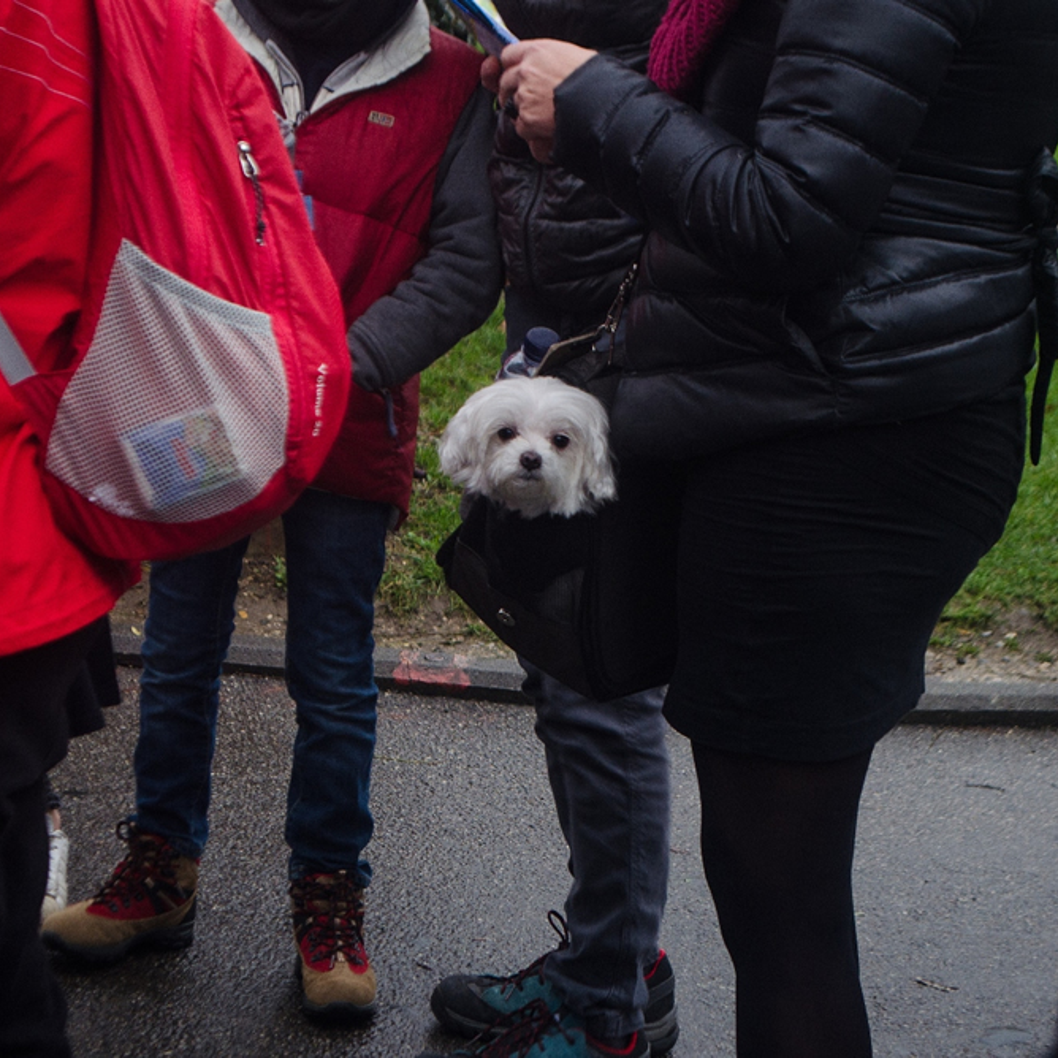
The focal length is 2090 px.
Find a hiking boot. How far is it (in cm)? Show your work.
Position in the image: (130, 905)
Opposite edges: (54, 951), (198, 860)
Span in the image = √((198 − 54)² + (951 − 860)²) = 170 px
Actual span ≈ 25.3 cm
Distance from the camera = focal length × actual span / span in the image = 2090 × 25.3 / 170 = 311.0 cm
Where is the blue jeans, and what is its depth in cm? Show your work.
Position in the image: (312, 683)
Opposite edges: (198, 854), (315, 490)
Span in the image = √((315 − 198)² + (854 − 490)²) = 382 px
Actual span ≈ 55.8 cm
Distance from the camera = focal length × actual span / span in the image = 2090 × 55.8 / 382 = 305.3 cm
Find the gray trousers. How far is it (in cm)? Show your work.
Position in the image: (607, 844)
Opposite edges: (601, 702), (616, 1035)
Span in the image = √((616 − 601)² + (1035 − 702)²) = 333 px
Actual span ≈ 44.6 cm
Distance from the camera = focal length × actual span / span in the image = 2090 × 44.6 / 333 = 279.9 cm
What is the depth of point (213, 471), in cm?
222.2
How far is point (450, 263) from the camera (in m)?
2.907
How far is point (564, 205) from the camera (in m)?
2.679
